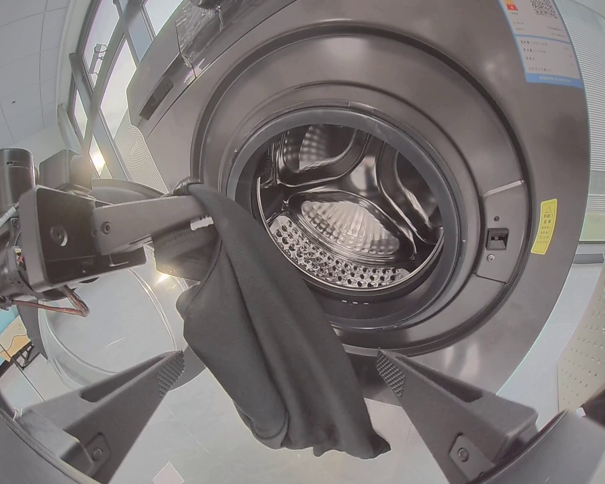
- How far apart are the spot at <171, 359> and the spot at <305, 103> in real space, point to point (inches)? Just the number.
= 8.9
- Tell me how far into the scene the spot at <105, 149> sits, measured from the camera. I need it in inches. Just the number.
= 64.4
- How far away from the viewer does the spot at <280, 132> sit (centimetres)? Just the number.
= 20.9
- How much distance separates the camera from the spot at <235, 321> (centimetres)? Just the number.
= 10.1
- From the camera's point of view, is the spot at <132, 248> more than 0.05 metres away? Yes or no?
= yes
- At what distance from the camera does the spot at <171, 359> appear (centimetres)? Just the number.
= 7.7
